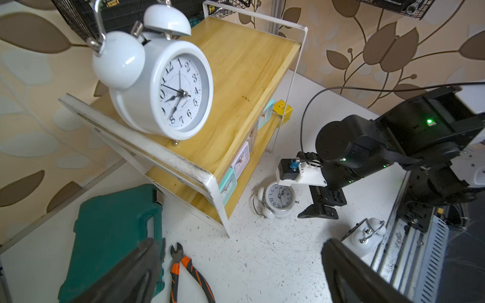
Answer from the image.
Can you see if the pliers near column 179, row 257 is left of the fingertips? yep
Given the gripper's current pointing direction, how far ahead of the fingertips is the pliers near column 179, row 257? 19.2 cm
